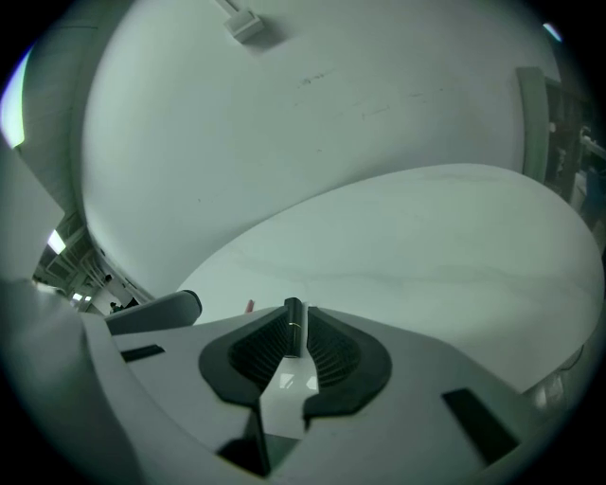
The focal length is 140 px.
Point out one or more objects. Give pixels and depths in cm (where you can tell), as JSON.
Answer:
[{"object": "black stick", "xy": [295, 328]}, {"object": "red brush", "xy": [251, 305], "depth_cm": 23.3}]

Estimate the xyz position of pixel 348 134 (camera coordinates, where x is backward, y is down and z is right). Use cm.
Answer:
(-35.1, -30.2, 14.1)

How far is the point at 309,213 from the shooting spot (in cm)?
40.1

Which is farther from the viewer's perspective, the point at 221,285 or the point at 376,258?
the point at 221,285

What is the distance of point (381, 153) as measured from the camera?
0.369m

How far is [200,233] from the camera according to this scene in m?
0.651

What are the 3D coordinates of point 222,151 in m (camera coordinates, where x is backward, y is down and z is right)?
(-0.411, -0.297, -0.264)

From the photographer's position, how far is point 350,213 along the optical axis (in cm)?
29.9

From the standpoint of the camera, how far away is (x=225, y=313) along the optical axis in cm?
25.4

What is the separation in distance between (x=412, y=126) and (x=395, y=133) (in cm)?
6.5

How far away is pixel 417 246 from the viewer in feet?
0.538

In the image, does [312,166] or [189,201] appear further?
[189,201]

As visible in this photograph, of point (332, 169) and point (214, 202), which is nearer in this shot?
point (332, 169)

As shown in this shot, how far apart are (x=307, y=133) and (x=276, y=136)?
9.5 centimetres

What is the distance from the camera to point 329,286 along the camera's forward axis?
0.637 feet

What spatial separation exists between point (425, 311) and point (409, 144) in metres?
0.479

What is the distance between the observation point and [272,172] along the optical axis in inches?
17.61

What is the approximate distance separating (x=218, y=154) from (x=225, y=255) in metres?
0.363
